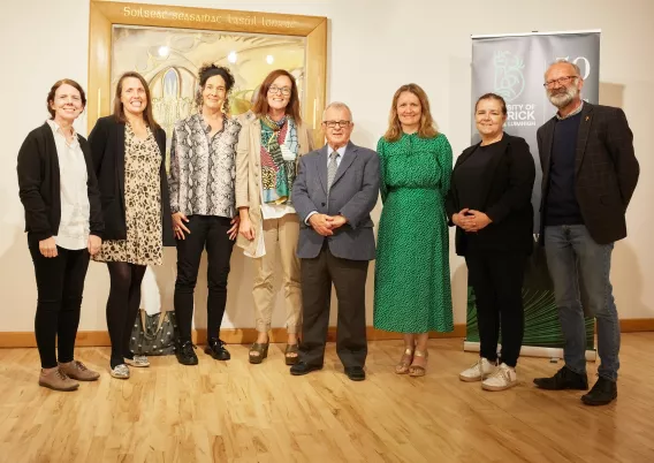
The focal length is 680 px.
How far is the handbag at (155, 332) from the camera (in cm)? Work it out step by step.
Edges: (141, 309), (141, 355)
Actual size: about 27.9 cm
Apparent size = 355 - 309 = 46 px
Distance = focal length * actual size / apparent size = 680 * 27.9 / 46 = 412.4 cm
